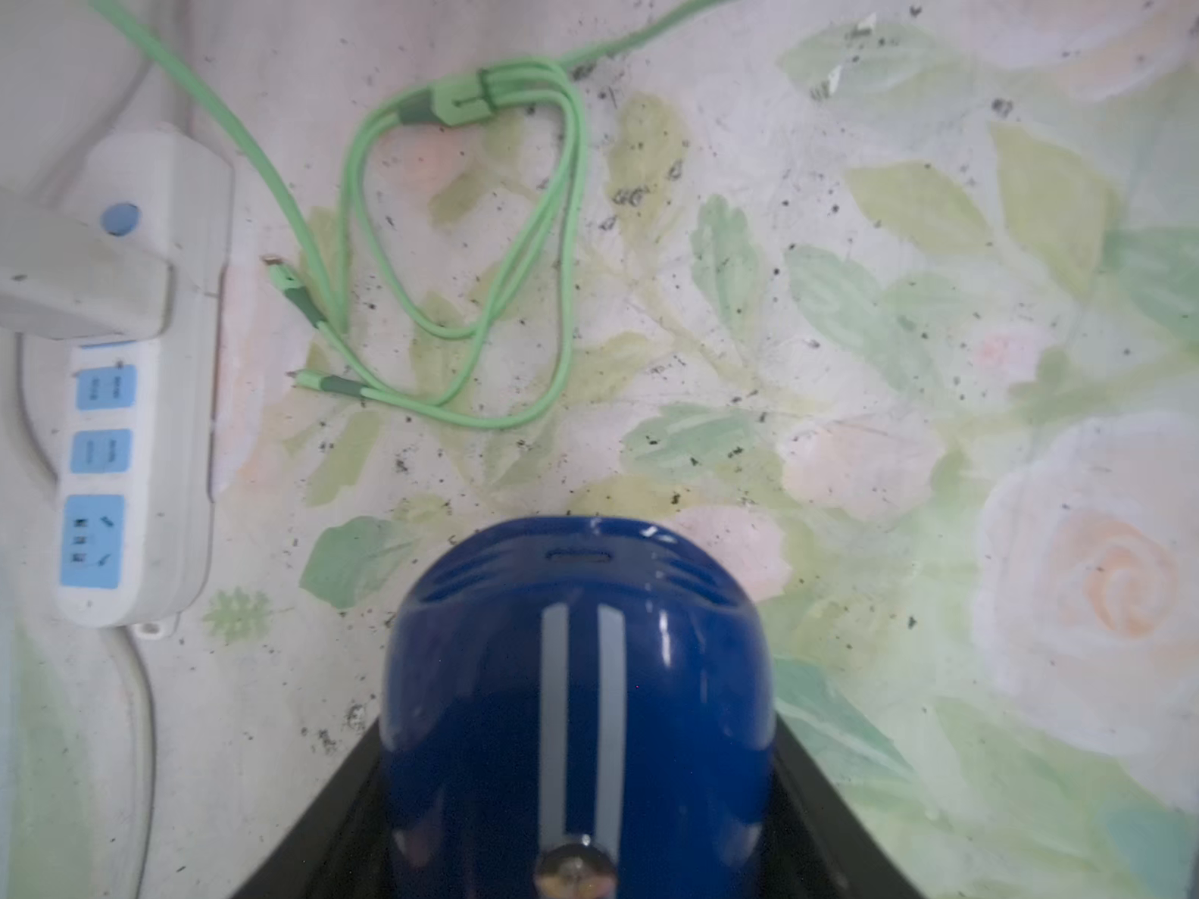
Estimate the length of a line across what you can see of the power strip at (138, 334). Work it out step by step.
Physical size ≈ 18.7 cm
Edges: (122, 624), (151, 130)
Size in the image = √((151 − 122)² + (624 − 130)²) = 495 px
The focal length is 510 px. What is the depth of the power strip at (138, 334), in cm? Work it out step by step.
Distance from the camera = focal length × physical size / size in the image = 510 × 18.7 / 495 = 19.3 cm
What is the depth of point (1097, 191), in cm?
14.6
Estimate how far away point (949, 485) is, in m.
0.148
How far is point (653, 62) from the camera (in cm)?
18.4
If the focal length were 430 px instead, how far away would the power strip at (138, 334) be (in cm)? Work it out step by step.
Distance from the camera = focal length × physical size / size in the image = 430 × 18.7 / 495 = 16.2 cm
